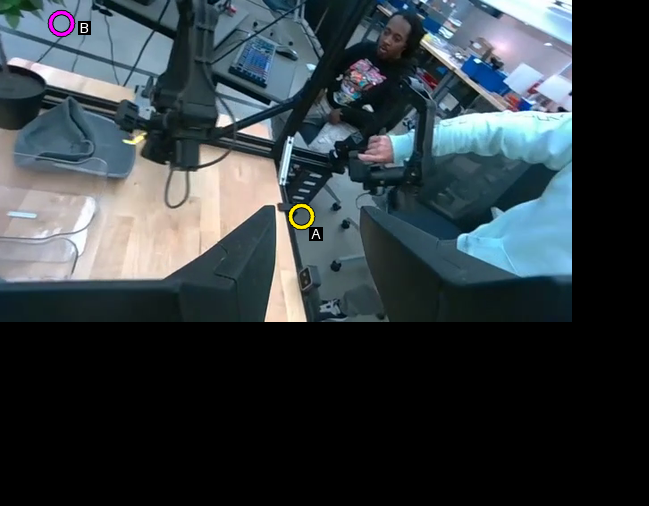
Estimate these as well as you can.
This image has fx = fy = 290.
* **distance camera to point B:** 2.39m
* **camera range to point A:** 2.07m
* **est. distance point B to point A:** 2.54m
